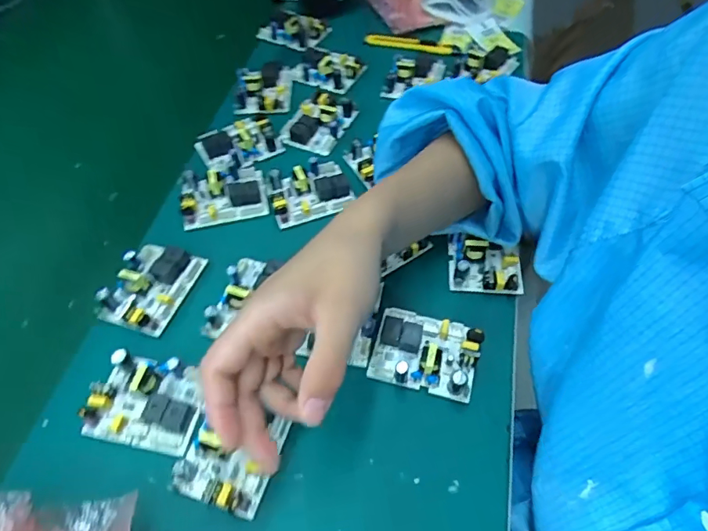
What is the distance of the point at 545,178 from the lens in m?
0.368

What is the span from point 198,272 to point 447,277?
0.224m

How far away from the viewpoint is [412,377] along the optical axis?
369 mm

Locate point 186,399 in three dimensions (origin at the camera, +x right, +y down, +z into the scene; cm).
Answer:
(-12.7, 10.1, 36.3)

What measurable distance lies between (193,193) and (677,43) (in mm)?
404

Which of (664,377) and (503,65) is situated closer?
(664,377)

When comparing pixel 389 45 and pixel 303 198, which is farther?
pixel 389 45

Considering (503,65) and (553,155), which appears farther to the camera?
(503,65)

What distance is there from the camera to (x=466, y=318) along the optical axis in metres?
0.408

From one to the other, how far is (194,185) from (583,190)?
14.22 inches

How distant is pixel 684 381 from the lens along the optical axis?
0.256 metres

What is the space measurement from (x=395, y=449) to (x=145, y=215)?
3.321ft

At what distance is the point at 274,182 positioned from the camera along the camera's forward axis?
0.487m

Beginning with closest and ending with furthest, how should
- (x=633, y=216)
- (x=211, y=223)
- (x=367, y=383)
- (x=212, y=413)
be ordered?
(x=212, y=413) → (x=633, y=216) → (x=367, y=383) → (x=211, y=223)

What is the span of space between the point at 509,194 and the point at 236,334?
247mm

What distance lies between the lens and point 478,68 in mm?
587

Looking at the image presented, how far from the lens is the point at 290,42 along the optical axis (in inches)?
26.62

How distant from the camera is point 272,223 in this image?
466 mm

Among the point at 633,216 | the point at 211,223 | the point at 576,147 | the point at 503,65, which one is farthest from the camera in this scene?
the point at 503,65

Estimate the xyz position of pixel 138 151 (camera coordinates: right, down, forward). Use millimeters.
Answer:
(-551, -291, 1222)

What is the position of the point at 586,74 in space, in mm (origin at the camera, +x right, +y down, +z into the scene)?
(166, -136, 341)

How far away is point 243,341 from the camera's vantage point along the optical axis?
0.843 ft

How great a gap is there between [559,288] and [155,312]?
32.7cm
